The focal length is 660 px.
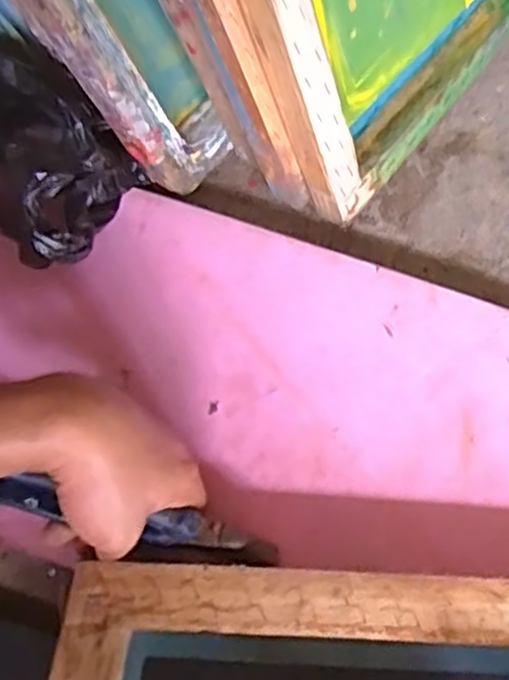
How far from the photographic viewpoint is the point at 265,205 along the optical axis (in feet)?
1.978

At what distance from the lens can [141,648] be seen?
516 mm

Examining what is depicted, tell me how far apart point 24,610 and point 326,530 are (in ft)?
0.663

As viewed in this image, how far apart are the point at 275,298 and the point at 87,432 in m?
0.188

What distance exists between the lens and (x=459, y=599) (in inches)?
18.81

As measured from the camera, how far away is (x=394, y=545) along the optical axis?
1.696 ft

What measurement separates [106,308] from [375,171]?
24.7 centimetres

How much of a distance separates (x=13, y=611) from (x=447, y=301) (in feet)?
1.197

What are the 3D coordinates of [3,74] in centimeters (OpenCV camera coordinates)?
(-17.8, -19.0, 47.8)

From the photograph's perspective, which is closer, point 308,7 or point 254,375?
point 308,7

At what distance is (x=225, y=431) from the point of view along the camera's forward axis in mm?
551

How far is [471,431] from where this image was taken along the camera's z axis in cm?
53.6

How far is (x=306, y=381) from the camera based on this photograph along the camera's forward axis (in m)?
0.549

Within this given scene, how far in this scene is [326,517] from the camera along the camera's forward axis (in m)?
0.527

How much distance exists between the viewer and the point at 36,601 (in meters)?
0.541

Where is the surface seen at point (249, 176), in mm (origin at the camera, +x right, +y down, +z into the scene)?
(-5, -150, 604)

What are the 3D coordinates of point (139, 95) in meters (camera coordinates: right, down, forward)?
(-0.088, -0.186, 0.499)

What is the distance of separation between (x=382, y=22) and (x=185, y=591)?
0.437 metres

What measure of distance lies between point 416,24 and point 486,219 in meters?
0.195
